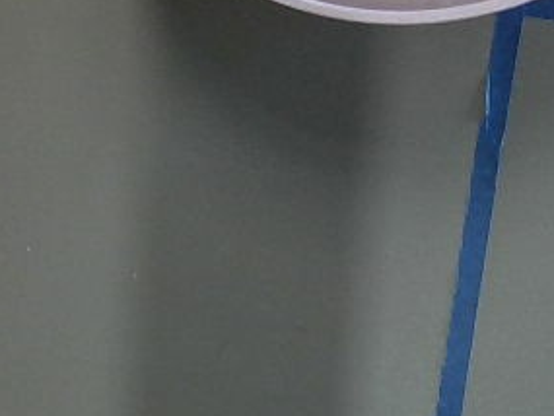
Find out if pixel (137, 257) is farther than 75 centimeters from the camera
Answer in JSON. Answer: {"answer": false}
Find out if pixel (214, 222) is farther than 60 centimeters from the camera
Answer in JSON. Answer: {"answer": false}
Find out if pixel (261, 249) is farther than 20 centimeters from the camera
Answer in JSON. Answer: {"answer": true}
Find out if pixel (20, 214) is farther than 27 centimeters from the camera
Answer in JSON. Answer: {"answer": true}
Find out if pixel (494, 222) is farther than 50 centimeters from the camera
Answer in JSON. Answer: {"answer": false}
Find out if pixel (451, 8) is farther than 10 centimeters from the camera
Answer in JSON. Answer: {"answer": true}
